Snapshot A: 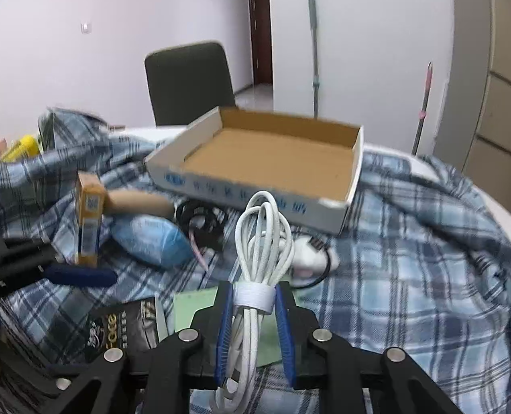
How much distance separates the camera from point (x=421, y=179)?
10.2 inches.
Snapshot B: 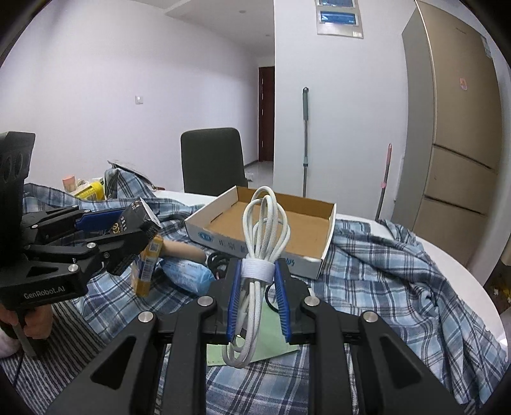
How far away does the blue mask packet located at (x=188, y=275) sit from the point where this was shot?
9.1 inches.
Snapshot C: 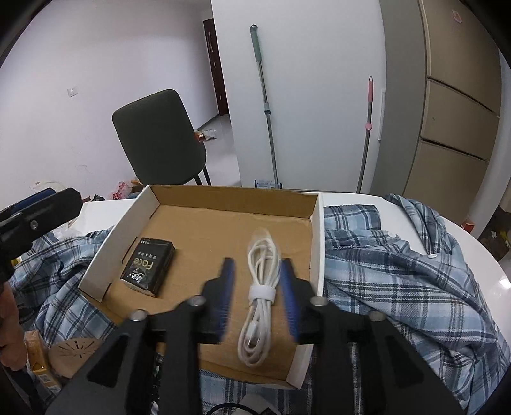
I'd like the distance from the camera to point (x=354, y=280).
6.2 inches.
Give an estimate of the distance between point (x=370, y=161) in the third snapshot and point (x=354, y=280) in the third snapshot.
48.4 inches.
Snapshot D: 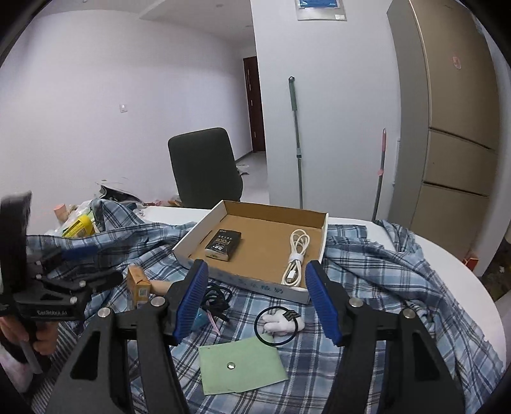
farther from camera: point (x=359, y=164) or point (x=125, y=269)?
Point (x=359, y=164).
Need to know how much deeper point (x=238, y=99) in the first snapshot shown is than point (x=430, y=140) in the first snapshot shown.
86.3 inches.
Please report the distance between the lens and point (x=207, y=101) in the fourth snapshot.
100.0 inches.
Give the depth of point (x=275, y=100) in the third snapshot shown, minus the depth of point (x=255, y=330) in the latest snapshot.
31.2 inches.
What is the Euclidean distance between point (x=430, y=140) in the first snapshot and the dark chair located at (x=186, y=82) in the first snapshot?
50.1 inches.
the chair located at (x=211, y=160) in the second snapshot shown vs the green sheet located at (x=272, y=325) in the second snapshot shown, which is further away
The chair.
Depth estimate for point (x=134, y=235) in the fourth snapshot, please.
13.8 inches.
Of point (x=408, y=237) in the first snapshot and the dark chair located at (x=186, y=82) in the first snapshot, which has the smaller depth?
Point (x=408, y=237) in the first snapshot.
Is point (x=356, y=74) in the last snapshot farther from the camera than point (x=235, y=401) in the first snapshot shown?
Yes.
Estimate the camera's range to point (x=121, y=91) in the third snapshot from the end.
47.7 inches.
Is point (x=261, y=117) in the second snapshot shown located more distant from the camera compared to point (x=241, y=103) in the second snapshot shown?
Yes.
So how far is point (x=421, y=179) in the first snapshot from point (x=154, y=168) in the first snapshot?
13.0 inches.
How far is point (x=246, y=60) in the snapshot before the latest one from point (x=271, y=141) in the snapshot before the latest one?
21.2 inches.
